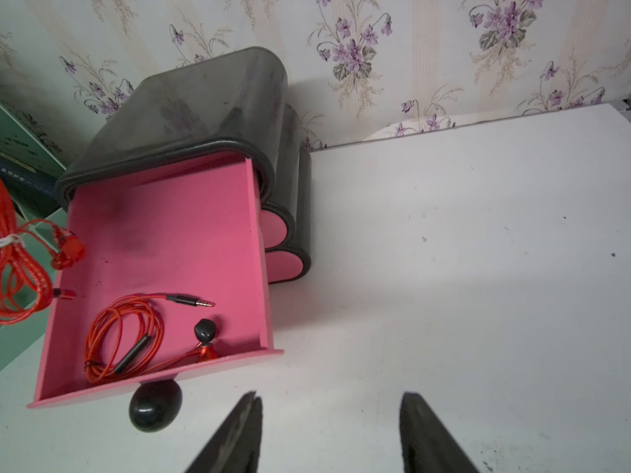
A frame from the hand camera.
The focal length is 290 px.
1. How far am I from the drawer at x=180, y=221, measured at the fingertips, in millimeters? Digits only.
223
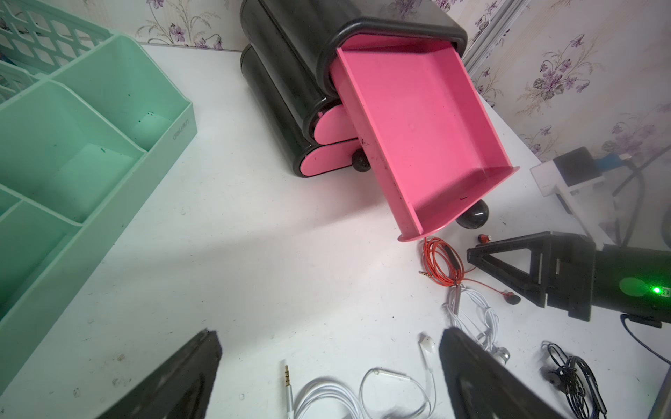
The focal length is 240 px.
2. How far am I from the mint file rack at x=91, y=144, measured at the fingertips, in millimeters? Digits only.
288
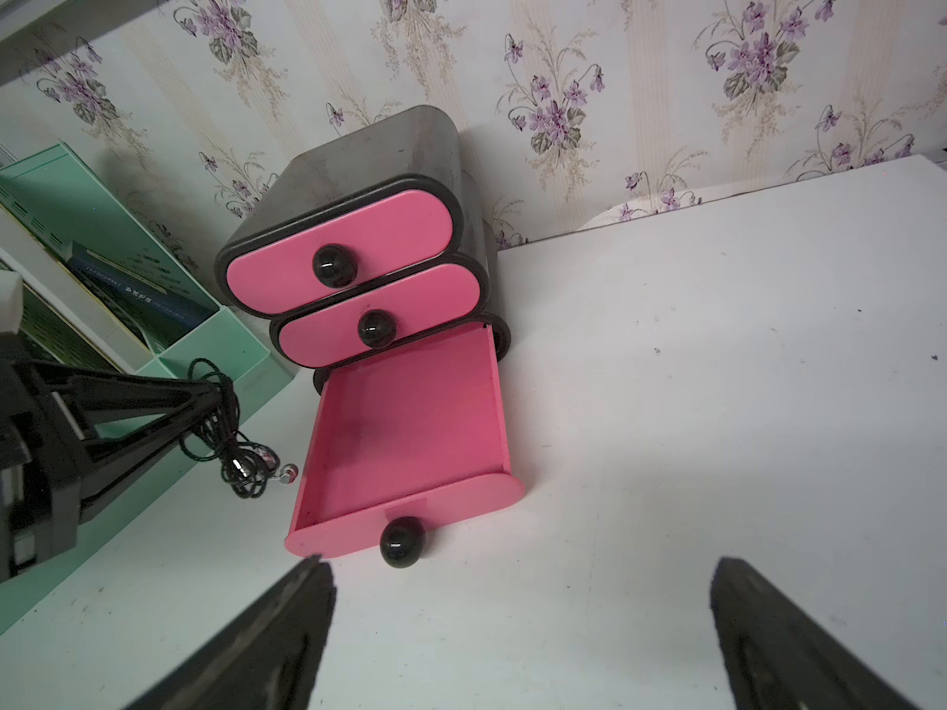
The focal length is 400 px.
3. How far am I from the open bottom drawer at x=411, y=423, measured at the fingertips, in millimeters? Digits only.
286
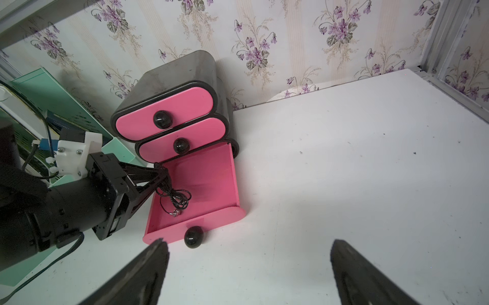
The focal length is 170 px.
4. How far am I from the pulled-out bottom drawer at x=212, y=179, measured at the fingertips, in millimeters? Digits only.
281
